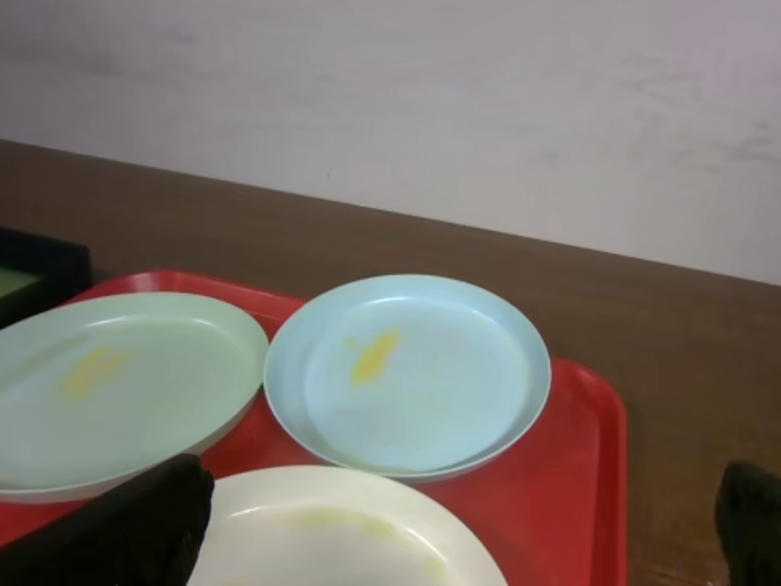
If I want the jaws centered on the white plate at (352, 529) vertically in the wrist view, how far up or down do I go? 14.9 cm down in the wrist view.
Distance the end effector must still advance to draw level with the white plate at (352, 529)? Roughly 12.0 cm ahead of the tips.
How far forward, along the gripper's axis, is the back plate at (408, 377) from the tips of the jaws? 23.5 cm more.
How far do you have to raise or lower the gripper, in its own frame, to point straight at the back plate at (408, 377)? Shift 13.5 cm down.
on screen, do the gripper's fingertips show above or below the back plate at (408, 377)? In the image, the gripper's fingertips are below the back plate at (408, 377).
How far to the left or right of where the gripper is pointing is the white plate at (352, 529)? Just about 5.5 cm to the left.
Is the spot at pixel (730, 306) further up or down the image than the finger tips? In the image, the spot at pixel (730, 306) appears further up.
